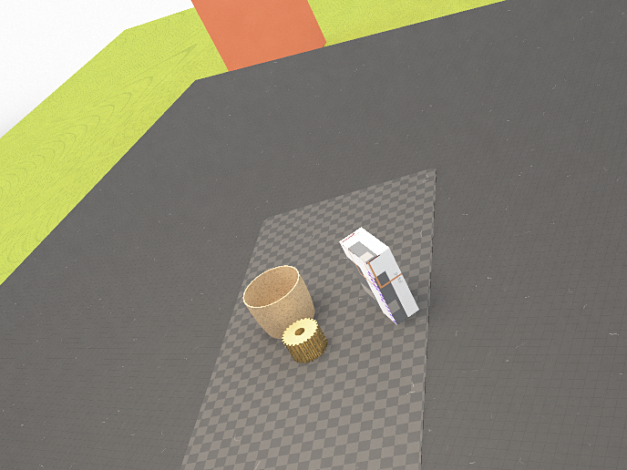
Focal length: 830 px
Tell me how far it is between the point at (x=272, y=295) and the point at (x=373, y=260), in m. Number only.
0.160
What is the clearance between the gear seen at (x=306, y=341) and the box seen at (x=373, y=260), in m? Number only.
0.055
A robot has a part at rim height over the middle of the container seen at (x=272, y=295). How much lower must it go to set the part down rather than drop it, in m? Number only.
0.043
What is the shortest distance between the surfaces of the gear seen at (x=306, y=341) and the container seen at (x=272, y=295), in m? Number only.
0.011
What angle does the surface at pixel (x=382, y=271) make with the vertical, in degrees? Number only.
0
